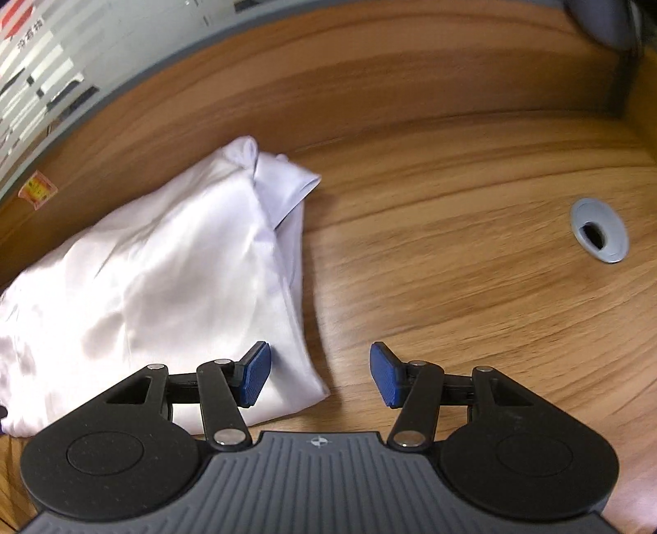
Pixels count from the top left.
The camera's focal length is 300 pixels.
farther of the spot at pixel (362,54) and the spot at pixel (483,108):
The spot at pixel (483,108)
lens-to-spot at pixel (395,236) distance:
0.197 m
more remote of the spot at pixel (331,22) and the spot at pixel (84,234):
The spot at pixel (84,234)
lens-to-spot at pixel (387,166) distance:
0.227 m
distance from camera to the spot at pixel (414,164):
0.221 m
the spot at pixel (387,166) → the spot at pixel (84,234) length:
0.356 m
